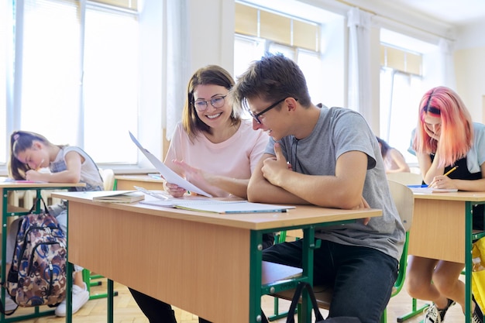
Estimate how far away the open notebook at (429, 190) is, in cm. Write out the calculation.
Edge pixels: (410, 189), (457, 189)
Actual span ≈ 21.7 cm
Apparent span = 457 − 410 = 47 px
Focal length ≈ 470 px
Distance from the camera = focal length × actual span ÷ apparent span = 470 × 21.7 ÷ 47 = 217.0 cm
